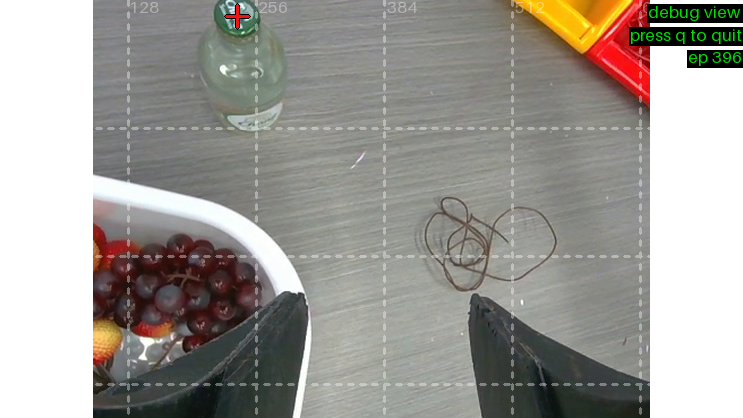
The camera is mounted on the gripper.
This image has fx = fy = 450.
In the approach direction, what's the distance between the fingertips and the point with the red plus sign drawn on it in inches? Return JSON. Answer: {"result_in": 7.9}
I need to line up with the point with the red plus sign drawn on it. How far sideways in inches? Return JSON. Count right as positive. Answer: {"right_in": -3.6}
